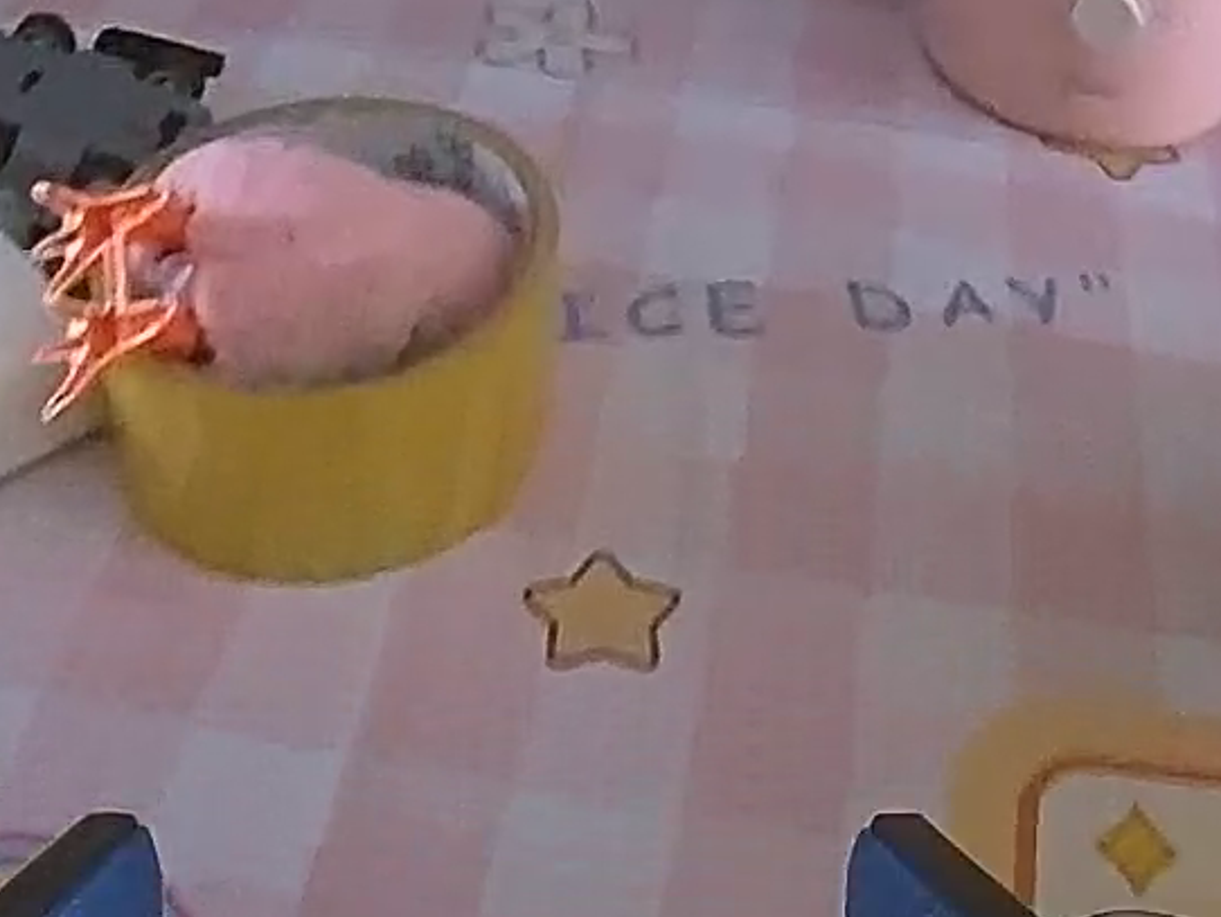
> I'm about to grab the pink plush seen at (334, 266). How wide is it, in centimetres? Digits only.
5
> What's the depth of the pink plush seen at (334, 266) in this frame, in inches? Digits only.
10
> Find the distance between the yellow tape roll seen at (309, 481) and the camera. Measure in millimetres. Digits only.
272
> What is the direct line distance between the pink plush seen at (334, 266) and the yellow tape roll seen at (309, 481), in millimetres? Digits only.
36
